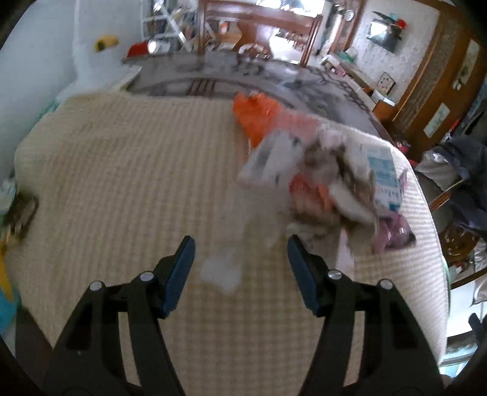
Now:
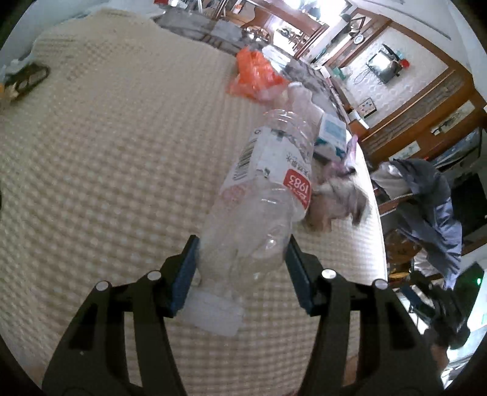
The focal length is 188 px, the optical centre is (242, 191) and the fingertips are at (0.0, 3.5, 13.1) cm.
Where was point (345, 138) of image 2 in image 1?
[395, 175]
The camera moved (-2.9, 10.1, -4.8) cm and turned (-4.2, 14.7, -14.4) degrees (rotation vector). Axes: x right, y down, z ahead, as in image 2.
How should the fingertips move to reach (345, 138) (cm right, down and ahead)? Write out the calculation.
Same point in image 1: (395, 175)
Lens distortion: too large to triangulate
Estimated depth ~ 27.0 cm
Right of the camera ~ 17.0 cm
Down from the camera ~ -8.8 cm
Offset = (right, down, depth) - fingertips = (17.0, -8.8, 27.0) - (0.0, 3.5, 13.1) = (17.0, -12.3, 13.9) cm
Would closing now pinch that exact spot? no
